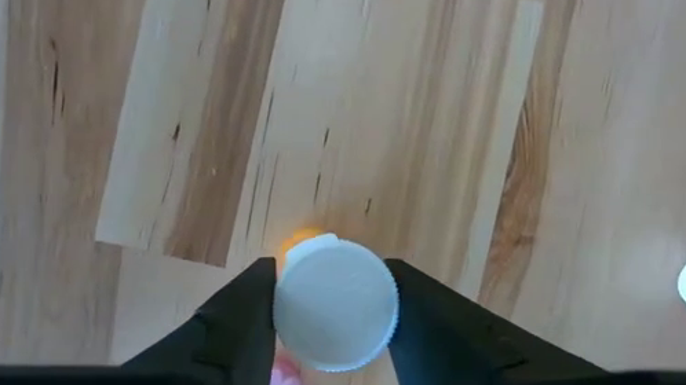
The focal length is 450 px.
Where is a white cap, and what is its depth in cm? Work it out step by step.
Location: (334, 301)
Edge pixels: (326, 371), (346, 240)
Apparent span = sqrt((346 - 326)^2 + (371 - 240)^2) = 133 px
Real span ≈ 2.6 cm
Depth = focal length * real span / apparent span = 450 * 2.6 / 133 = 8.8 cm
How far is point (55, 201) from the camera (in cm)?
14.9
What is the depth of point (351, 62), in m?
0.153
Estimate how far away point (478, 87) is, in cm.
15.6
